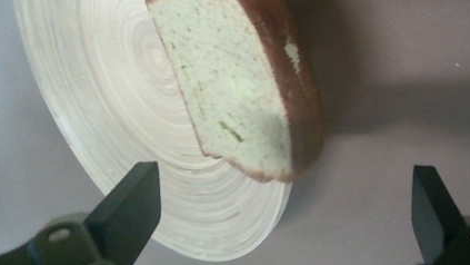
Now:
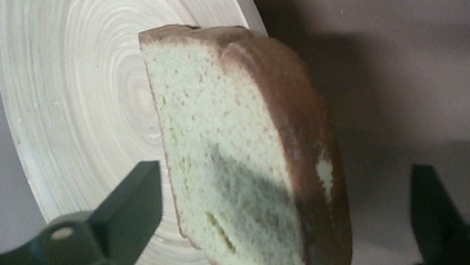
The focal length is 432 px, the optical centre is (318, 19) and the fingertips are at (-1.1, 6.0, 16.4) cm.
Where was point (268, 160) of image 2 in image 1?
[252, 52]
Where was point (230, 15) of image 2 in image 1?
out of view
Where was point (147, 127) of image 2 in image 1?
[163, 80]
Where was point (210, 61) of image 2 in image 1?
out of view
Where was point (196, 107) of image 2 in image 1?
[197, 36]
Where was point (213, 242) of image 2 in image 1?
[227, 142]
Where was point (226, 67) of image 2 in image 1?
out of view
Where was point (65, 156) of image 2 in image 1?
[97, 121]
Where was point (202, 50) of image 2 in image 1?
out of view
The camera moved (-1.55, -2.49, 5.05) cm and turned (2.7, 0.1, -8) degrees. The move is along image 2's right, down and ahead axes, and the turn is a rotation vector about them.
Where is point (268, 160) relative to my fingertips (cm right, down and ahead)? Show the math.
Same point in image 1: (252, 52)
Lens distortion: small
With the camera's turn undone = (252, 52) rotated by (-2.7, -0.1, 8) degrees = (246, 63)
Parallax in y = 63 − 160 = -97 px
Pixels from centre = 63 − 19 = 44 px
Depth = (focal length × move down − pixels from centre × move ahead) / parallax = (432 × (-2.49) − 44 × 5.05) / (-97) = (-1075.68 − 222.2) / (-97) = -1297.88 / (-97) = 13.4 cm
Right of the camera = (x − centre x) × depth / focal length = (268 − 318) × 13.4 / 432 = -1.6 cm
Down from the camera = (y − centre y) × depth / focal length = (160 − 19) × 13.4 / 432 = 4.4 cm
From the fingertips = (right, down, depth) − fingertips = (-1.6, 4.4, 13.4) − (-1.1, 6.0, 16.4) = (-0.5, -1.6, -3.0) cm
Is that point where the fingertips would close? no
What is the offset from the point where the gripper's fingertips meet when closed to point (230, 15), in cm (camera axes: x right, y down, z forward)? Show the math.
Same point in image 1: out of view, so can't triangulate
Depth ≈ 18.1 cm
Right of the camera = (x − centre x) × depth / focal length = (230 − 318) × 18.1 / 432 = -3.7 cm
Down from the camera = (y − centre y) × depth / focal length = (15 − 19) × 18.1 / 432 = -0.2 cm
From the fingertips = (right, down, depth) − fingertips = (-3.7, -0.2, 18.1) − (-1.1, 6.0, 16.4) = (-2.6, -6.2, 1.7) cm
Is that point where the fingertips would close? no
